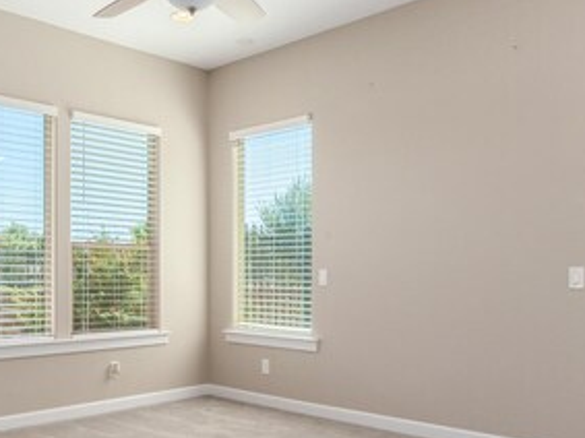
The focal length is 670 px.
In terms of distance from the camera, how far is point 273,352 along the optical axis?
5545mm

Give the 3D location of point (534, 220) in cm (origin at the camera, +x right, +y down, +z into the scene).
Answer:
(143, 2, 427)

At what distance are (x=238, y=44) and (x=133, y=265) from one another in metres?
2.02

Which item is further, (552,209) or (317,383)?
(317,383)

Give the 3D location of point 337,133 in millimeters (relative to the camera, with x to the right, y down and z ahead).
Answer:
(325, -649, 5281)

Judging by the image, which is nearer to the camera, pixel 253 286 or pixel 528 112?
pixel 528 112

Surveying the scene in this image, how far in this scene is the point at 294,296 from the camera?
18.1 feet

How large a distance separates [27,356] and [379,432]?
2.59 metres

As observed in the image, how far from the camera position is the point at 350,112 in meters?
5.22

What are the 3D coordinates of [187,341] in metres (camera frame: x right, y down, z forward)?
(-0.95, 1.11, 5.84)

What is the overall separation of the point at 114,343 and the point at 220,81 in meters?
2.55

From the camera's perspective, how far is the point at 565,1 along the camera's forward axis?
424cm

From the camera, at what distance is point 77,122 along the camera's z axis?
5118mm

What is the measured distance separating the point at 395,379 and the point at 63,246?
2.65 meters

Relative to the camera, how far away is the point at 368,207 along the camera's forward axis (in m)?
5.07

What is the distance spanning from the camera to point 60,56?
5.01 meters

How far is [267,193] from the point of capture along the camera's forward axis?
227 inches

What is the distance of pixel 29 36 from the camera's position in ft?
15.8

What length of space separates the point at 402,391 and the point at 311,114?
7.37 ft

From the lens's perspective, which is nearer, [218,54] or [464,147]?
[464,147]

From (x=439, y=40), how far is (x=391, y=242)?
141cm
